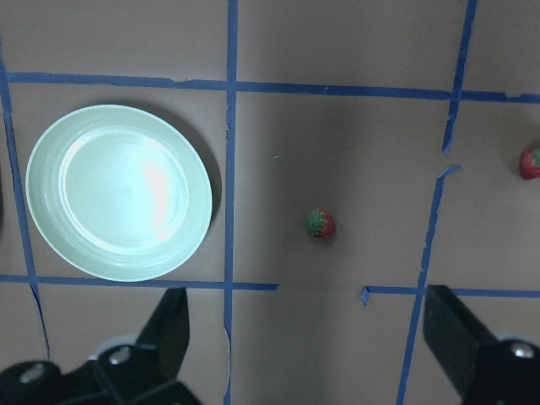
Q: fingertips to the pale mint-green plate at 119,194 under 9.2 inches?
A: No.
